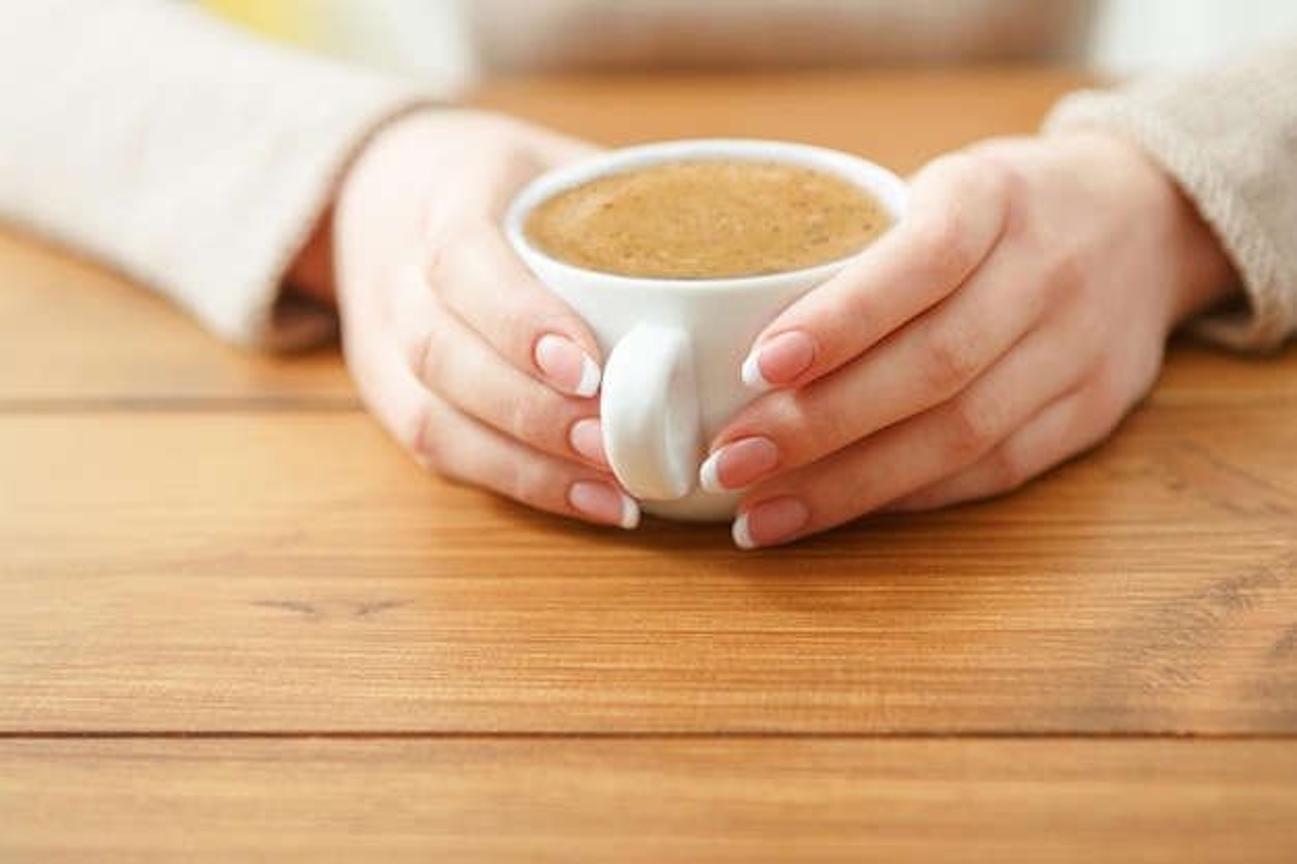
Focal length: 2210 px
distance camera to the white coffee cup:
48.1 cm
